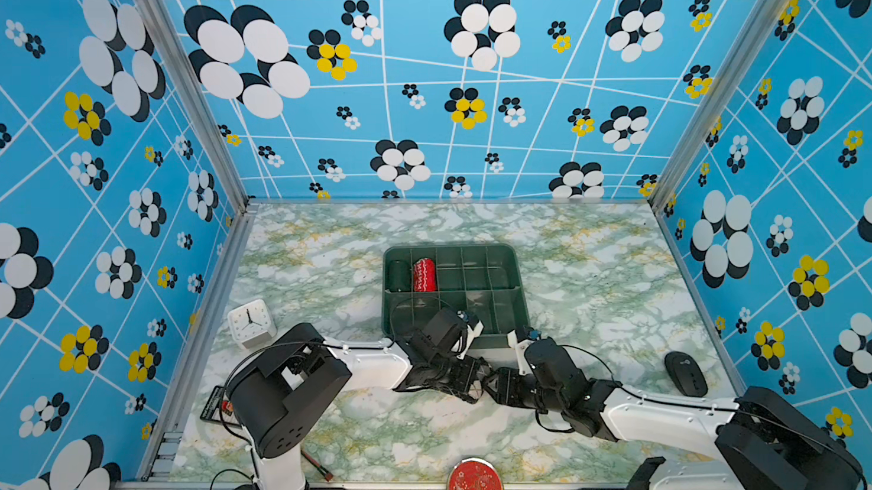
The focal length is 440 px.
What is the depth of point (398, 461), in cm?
80.9
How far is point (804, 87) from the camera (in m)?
0.79
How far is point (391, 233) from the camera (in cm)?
116.1
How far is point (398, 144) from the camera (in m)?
1.14
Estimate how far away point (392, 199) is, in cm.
126.6
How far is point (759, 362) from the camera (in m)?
0.89
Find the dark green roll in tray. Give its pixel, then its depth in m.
(398, 273), 1.007 m
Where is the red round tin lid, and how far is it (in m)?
(476, 487), 0.745 m
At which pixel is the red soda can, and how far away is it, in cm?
(425, 271), 100.6 cm
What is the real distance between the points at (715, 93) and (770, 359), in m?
0.58
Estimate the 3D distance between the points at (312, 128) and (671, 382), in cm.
99.1
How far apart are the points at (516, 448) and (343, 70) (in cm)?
86.4
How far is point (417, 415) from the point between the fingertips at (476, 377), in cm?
14.2
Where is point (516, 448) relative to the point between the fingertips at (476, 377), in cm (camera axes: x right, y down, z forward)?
6.5, 11.0, -7.5
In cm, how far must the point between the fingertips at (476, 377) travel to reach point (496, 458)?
15.3
